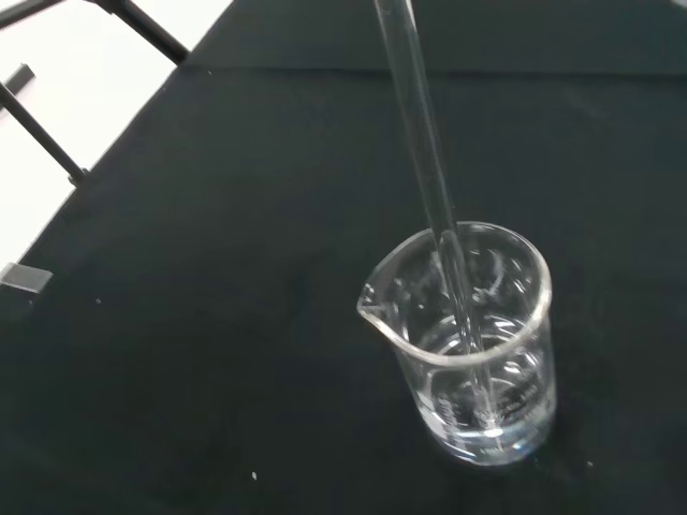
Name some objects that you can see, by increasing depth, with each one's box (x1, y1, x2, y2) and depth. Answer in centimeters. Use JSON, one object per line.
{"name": "clear glass beaker", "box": [357, 222, 556, 466], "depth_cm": 25.8}
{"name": "gray tape piece", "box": [0, 263, 53, 293], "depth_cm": 48.2}

